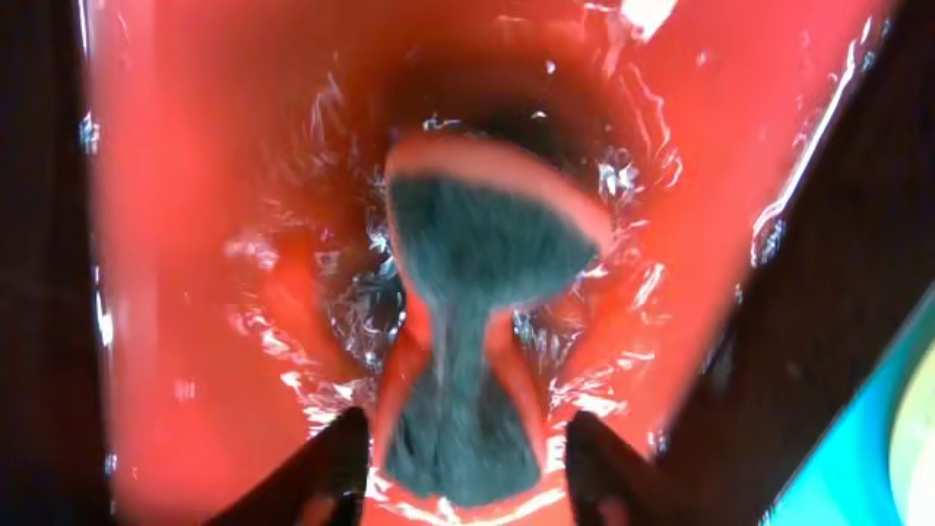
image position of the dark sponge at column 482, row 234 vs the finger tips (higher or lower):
higher
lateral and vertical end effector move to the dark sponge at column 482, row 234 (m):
0.003 right, 0.037 up
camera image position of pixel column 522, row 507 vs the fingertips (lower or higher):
lower
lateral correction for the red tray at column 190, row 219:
left
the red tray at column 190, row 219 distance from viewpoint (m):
0.121
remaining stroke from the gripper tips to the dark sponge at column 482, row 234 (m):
0.014
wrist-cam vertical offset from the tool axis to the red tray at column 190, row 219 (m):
0.029 up
